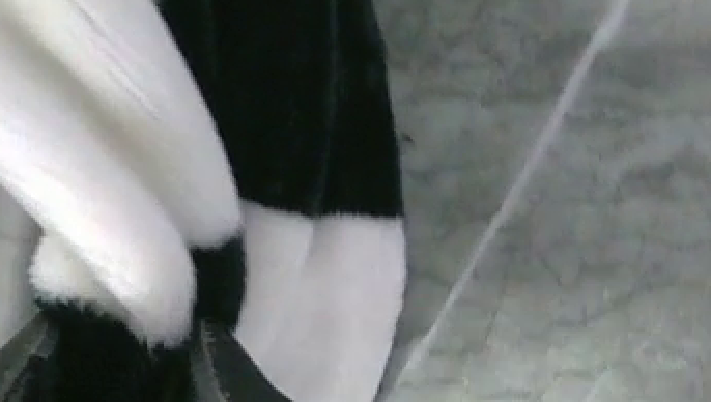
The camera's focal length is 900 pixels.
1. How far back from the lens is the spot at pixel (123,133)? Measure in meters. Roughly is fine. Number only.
0.13
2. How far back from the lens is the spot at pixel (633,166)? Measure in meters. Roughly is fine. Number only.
0.19
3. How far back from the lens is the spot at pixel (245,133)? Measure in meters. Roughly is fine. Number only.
0.17
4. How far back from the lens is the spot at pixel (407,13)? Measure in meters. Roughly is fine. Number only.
0.22
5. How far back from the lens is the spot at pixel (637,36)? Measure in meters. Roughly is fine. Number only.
0.19
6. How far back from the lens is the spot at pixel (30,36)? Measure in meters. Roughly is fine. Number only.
0.12
